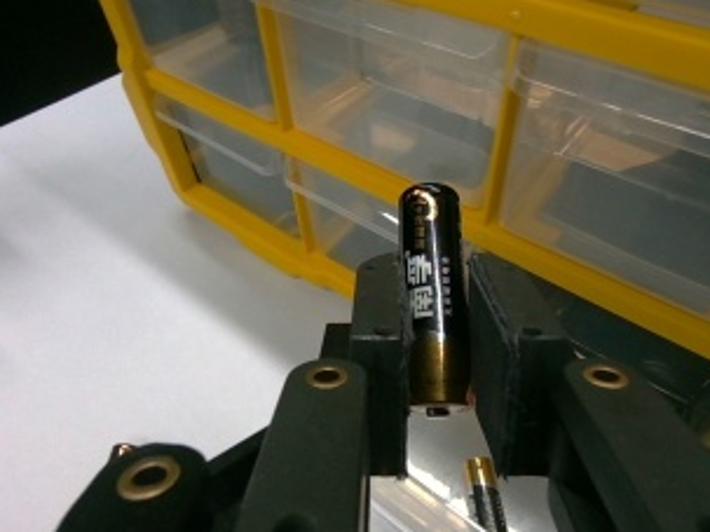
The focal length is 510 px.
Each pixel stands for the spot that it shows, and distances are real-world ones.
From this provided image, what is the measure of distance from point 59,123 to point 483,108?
1.560 feet

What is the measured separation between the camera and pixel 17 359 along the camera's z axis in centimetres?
33.4

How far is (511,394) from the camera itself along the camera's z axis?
7.7 cm

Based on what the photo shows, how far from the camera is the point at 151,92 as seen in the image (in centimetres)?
33.2

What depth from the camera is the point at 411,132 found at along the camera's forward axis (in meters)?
0.215

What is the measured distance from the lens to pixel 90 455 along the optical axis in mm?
288

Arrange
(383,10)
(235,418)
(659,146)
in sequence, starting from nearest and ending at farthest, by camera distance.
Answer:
(659,146) < (383,10) < (235,418)

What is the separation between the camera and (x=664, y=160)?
14.8 cm

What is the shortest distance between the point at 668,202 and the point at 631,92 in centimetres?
4.1

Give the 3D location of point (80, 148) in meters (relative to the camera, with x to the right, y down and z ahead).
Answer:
(-0.250, -0.107, 0.482)

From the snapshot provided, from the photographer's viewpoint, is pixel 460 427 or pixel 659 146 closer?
pixel 659 146

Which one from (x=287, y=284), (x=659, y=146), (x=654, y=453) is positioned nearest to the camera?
(x=654, y=453)

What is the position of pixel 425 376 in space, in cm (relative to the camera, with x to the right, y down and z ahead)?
(1.4, 2.1, 9.8)

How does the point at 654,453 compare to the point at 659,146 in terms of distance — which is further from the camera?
the point at 659,146

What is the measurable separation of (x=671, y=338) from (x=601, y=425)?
148 millimetres

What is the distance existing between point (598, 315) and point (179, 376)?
0.786ft

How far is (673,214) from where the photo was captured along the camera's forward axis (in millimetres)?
157

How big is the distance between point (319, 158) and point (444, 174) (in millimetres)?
70

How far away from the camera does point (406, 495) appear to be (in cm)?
25.7

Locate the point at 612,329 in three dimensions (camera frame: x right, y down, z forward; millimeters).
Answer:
(111, 27, 212)

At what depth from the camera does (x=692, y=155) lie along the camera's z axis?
0.464ft

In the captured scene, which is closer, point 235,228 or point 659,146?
point 659,146

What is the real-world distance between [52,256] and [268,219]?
17.1 cm
